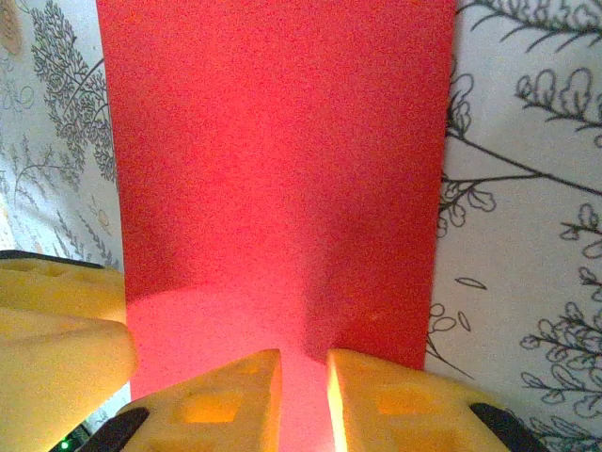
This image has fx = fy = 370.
Q: How far to go forward till I'm level with the red paper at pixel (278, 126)? (in meters)
A: 0.009 meters
Q: How far laterally do the gripper fingers have to travel to be aligned with the red paper? (in meters)
A: 0.006 meters to the left
Q: Homework: in the wrist camera image, how far above or below the gripper axis is the red paper?
A) 0.058 meters down B) 0.058 meters up
A: B
